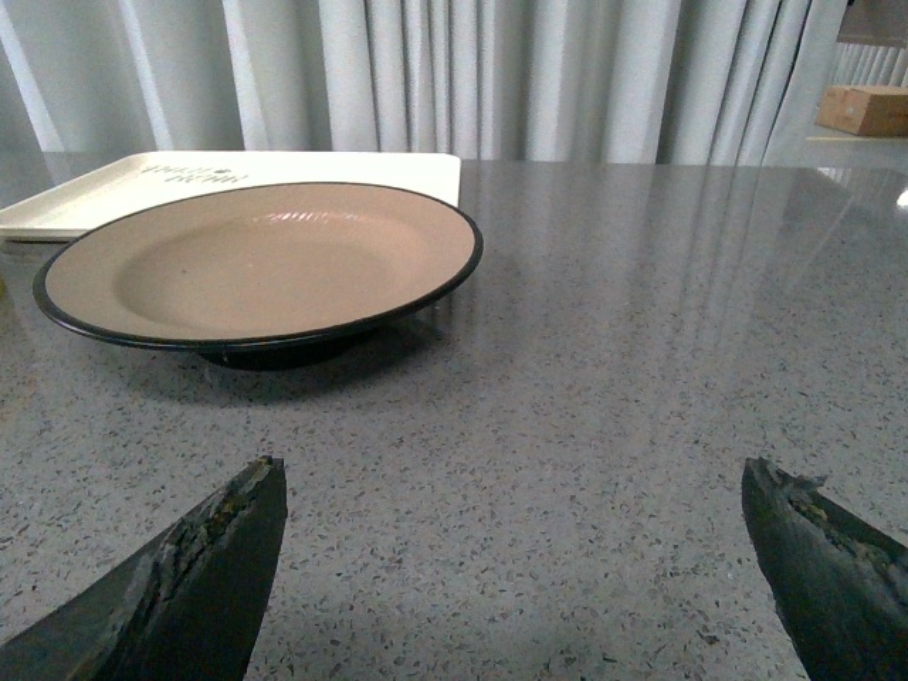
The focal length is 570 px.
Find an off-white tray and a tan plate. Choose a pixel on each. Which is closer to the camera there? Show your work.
Off-white tray: pixel (213, 175), depth ≈ 60.6 cm
Tan plate: pixel (270, 264), depth ≈ 35.1 cm
Comparison: 35.1 < 60.6
Closer: tan plate
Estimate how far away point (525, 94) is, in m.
0.666
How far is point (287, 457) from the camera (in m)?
0.221
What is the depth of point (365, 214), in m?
0.376
